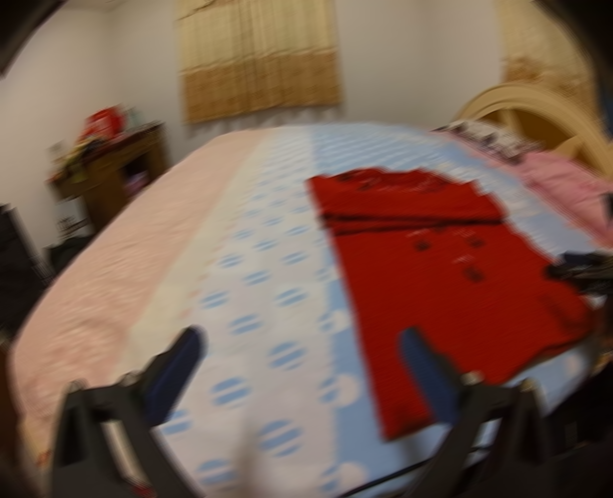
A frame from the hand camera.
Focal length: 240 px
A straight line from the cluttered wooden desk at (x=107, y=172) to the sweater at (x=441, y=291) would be 76.5 in long.
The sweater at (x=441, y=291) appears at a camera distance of 8.8 in.
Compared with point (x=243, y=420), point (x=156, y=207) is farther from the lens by 13.3 in.
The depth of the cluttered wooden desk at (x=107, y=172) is 46.5 in.
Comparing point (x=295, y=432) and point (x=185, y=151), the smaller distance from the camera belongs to point (x=295, y=432).
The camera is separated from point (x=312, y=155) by 26.7 in.
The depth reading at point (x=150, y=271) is 11.8 in.
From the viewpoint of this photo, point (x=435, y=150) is 28.7 in away.
